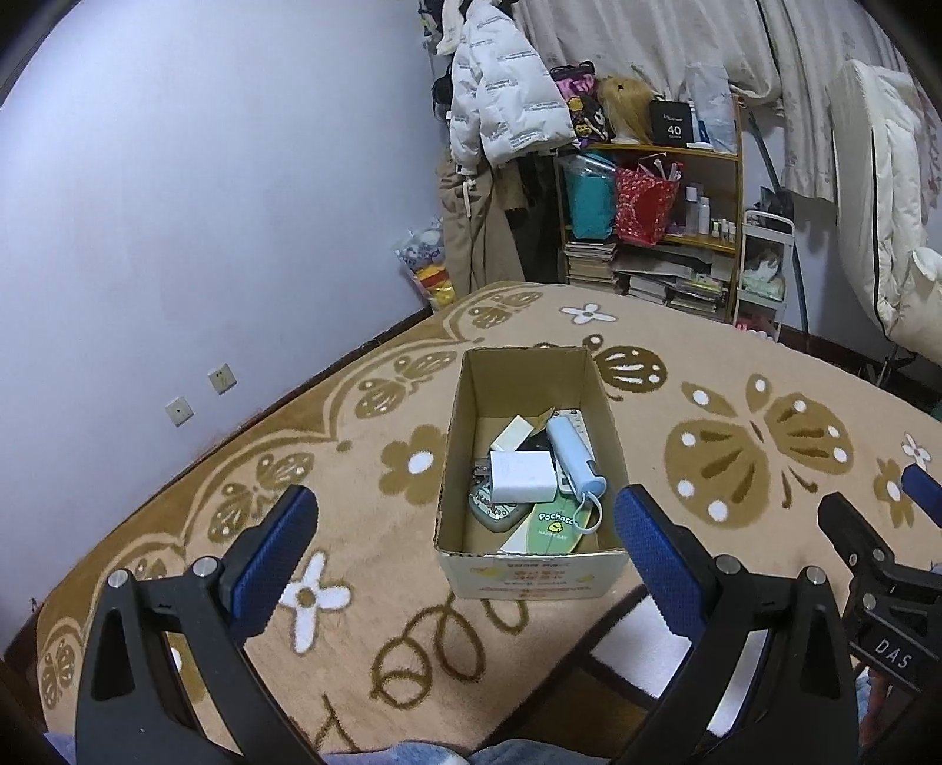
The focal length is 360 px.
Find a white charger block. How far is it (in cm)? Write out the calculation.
Position in the image: (523, 475)
Opposite edges: (490, 478), (556, 477)
Apparent size = sqrt((556 - 490)**2 + (478 - 477)**2) = 66 px
Physical size ~ 6.2 cm
Distance from the camera = focal length * physical size / apparent size = 360 * 6.2 / 66 = 33.8 cm
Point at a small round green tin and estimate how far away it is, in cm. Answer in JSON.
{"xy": [494, 511], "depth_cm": 33.2}
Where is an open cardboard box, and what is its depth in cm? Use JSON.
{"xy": [530, 574], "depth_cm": 23.1}
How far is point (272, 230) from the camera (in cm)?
103.6
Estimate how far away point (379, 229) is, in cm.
132.1
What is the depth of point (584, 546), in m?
0.308
